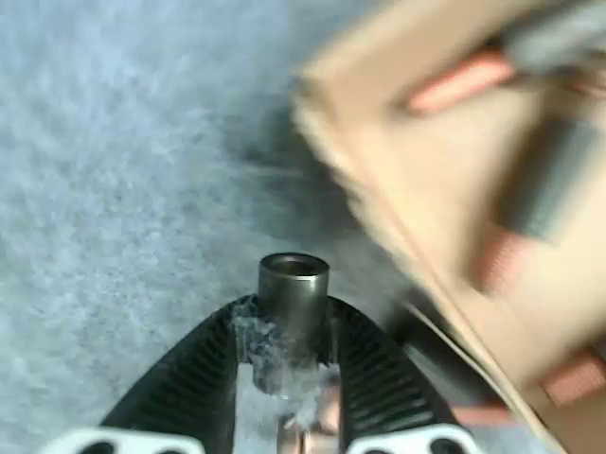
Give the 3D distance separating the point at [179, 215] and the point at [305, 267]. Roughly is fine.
5 cm
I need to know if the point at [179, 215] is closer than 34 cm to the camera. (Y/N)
Y
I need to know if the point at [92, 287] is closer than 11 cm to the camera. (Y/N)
N
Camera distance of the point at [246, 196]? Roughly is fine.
13 cm
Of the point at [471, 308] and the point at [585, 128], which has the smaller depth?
The point at [585, 128]
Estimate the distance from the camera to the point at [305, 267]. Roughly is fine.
11 cm
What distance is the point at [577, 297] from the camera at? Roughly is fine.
15 cm
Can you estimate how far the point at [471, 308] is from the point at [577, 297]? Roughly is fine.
4 cm
